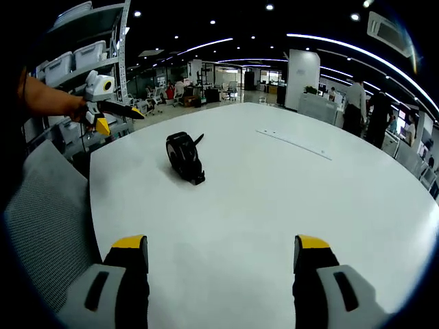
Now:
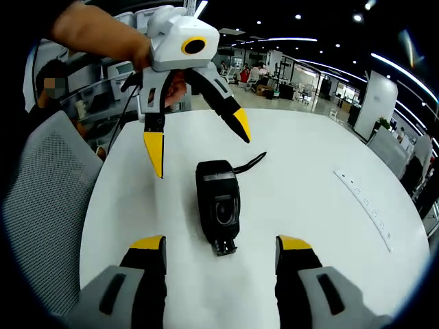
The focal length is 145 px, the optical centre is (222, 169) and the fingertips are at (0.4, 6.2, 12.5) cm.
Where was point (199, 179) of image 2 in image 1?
[170, 141]
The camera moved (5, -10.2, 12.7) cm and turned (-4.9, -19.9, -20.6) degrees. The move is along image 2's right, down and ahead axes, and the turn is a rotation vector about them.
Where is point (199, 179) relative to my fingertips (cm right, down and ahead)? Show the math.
Same point in image 1: (170, 141)
Lens distortion: too large to triangulate
Estimated depth ≈ 16.2 cm
Right of the camera ≈ -2.7 cm
Down from the camera ≈ 1.2 cm
Offset = (right, down, depth) - fingertips = (-2.7, 1.2, 16.2) - (0.4, 6.2, 12.5) = (-3.1, -5.0, 3.7) cm
Is that point where the fingertips would close? no
